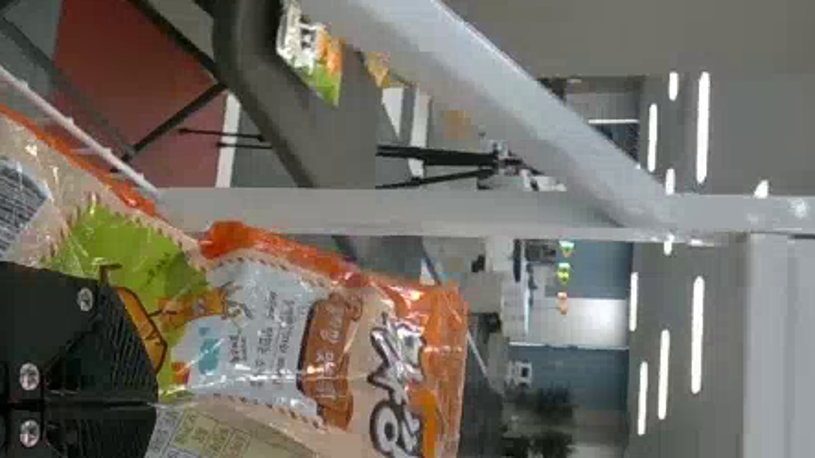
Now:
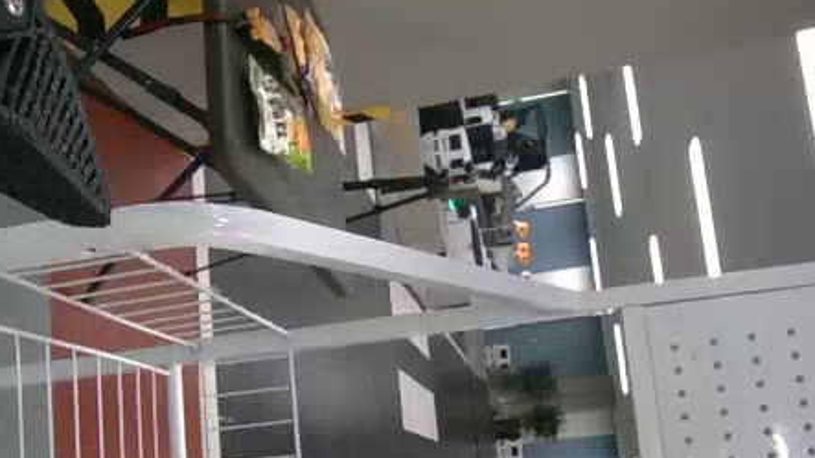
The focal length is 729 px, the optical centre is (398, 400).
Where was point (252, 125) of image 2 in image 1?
[271, 27]
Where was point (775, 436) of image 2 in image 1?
out of view
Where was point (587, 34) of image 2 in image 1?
[680, 24]
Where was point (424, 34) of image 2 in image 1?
out of view
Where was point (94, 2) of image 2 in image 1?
out of view
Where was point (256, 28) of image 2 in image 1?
out of view
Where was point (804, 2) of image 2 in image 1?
out of view
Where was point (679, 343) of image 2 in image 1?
out of view
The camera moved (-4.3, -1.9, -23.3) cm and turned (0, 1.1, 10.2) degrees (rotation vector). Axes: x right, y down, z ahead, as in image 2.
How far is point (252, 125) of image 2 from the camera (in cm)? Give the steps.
Match in image 1: (271, 27)
Lens distortion: small
With the camera's turn undone = (271, 27) rotated by (0, -1.1, -10.2) degrees = (192, 55)
Shift in y = 55 - 125 = -70 px
Pixels from centre = 55 - 400 = -345 px
Depth = (focal length · move down - pixels from centre · move ahead) / shift = (729 · (-1.9) - (-345) · (-23.3)) / (-70) = (-1385.1 - 8038.5) / (-70) = -9423.6 / (-70) = 134.6 cm
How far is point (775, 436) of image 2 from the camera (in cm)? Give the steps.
Match in image 1: out of view, so can't triangulate
Depth by eye ≈ 47.5 cm
